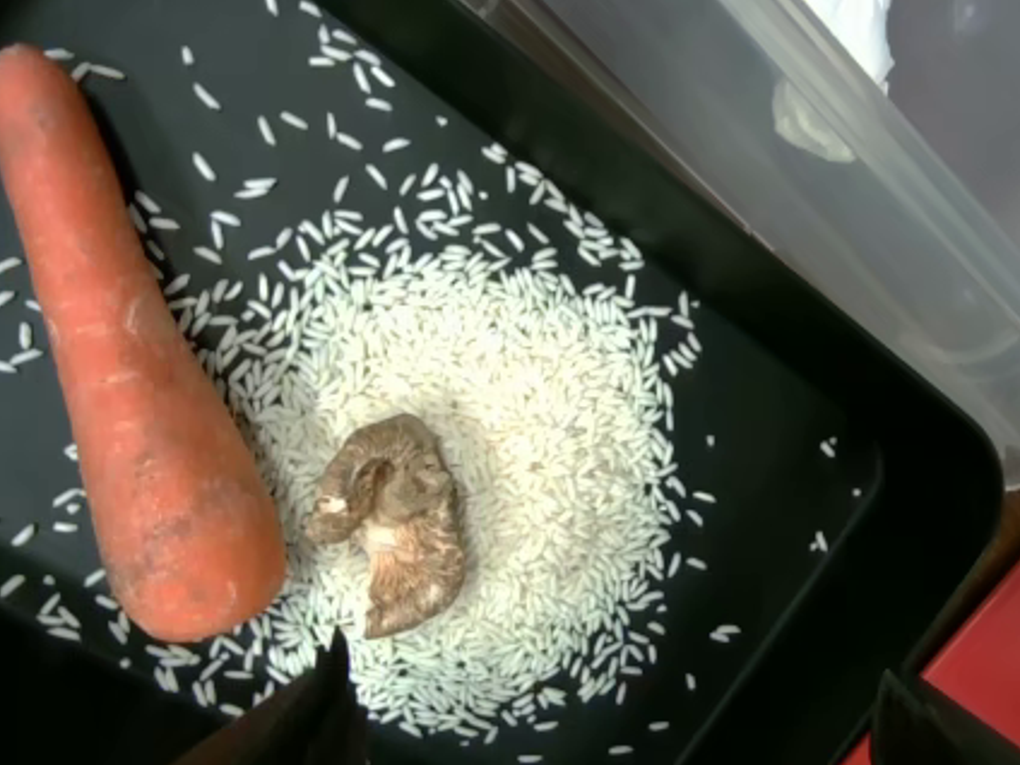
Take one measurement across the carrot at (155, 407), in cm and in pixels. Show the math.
Actual size ~ 12.3 cm
Opposite edges: (66, 74), (215, 632)
Size in the image = sqrt((215 - 66)**2 + (632 - 74)**2) = 578 px
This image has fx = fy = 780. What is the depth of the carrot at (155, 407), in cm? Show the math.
Depth = focal length * actual size / size in the image = 780 * 12.3 / 578 = 16.6 cm
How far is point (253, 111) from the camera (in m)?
0.182
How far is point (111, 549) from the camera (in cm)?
16.0
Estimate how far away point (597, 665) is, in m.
0.221
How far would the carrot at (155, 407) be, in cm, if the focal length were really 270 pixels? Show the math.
Depth = focal length * actual size / size in the image = 270 * 12.3 / 578 = 5.7 cm
